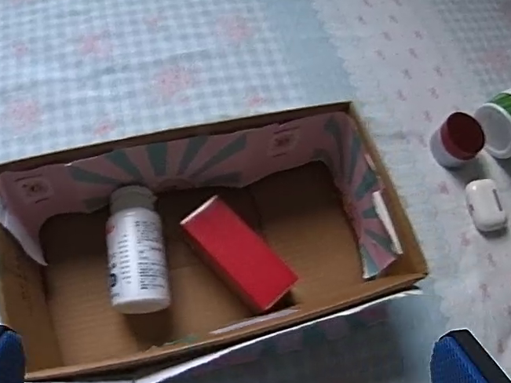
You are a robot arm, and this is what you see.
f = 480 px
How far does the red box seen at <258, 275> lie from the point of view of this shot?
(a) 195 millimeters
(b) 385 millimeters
b

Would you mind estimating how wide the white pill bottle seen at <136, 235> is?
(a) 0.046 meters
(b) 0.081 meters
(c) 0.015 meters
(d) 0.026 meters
a

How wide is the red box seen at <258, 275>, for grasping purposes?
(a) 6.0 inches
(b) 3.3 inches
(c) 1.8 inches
c

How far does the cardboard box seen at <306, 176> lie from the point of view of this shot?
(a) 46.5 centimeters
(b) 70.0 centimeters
a

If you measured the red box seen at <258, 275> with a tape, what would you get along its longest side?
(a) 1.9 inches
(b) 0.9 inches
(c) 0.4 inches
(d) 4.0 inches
d

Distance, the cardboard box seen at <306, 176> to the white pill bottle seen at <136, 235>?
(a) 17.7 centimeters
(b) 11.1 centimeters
a

